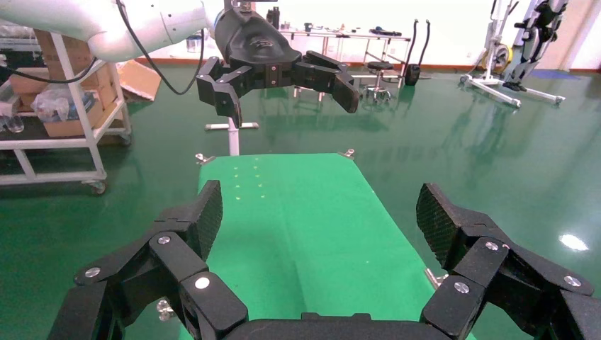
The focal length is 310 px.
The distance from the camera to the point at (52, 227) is 7.2ft.
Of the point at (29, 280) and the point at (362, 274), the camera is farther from the point at (29, 280).
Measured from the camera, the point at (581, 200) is 8.6ft away.
